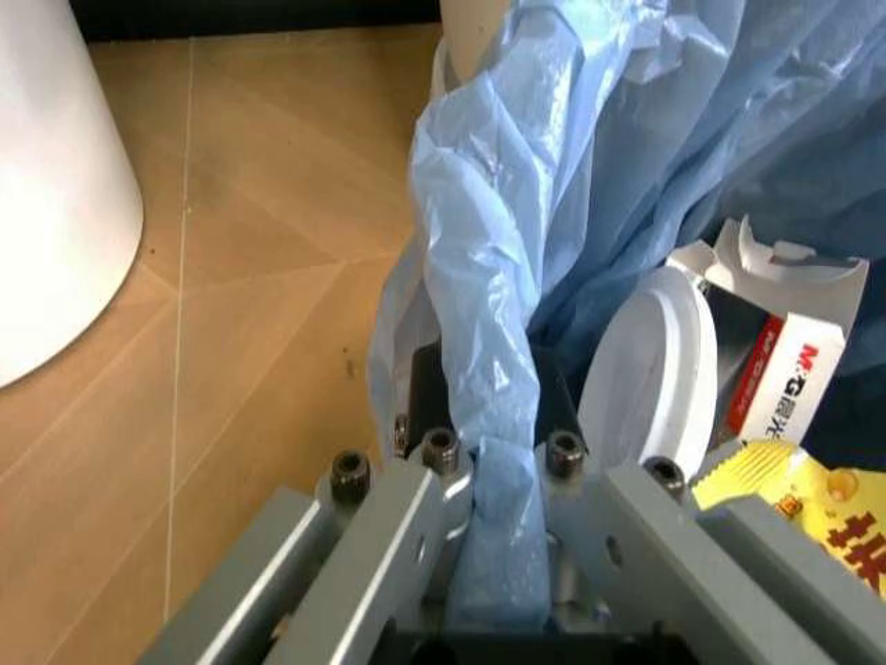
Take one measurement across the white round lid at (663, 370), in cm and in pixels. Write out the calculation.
True size: about 4.4 cm
Opposite edges: (592, 360), (714, 378)
Size in pixels = sqrt((714 - 592)^2 + (378 - 360)^2) = 123 px
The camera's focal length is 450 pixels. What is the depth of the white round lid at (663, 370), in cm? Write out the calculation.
Depth = focal length * true size / size in pixels = 450 * 4.4 / 123 = 16.1 cm
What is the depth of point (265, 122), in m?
0.695
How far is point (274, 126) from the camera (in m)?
0.694
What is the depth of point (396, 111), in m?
0.744
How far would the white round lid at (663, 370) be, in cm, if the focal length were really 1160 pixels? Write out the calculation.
Depth = focal length * true size / size in pixels = 1160 * 4.4 / 123 = 41.5 cm
